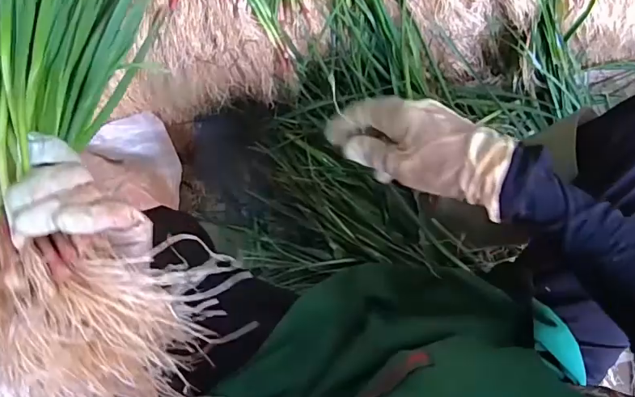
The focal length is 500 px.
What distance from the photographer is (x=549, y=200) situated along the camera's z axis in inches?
12.27

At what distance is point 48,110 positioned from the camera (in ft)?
1.014

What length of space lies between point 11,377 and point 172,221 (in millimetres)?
314

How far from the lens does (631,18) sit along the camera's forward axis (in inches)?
25.50

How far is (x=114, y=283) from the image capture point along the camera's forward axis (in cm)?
27.2

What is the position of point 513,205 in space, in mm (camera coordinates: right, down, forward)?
(134, 8, 323)

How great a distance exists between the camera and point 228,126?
928 millimetres

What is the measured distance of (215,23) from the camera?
2.323 ft

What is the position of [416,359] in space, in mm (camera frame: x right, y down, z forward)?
(70, 113, 331)

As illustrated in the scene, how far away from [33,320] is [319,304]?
29.6 centimetres

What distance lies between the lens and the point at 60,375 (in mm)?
244

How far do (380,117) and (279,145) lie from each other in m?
0.496

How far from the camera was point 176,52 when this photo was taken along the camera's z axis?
70.9 centimetres

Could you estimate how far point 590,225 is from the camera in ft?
0.993

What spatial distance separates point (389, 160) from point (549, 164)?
117mm

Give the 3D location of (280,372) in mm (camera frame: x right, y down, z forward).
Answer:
(-34, 169, 460)
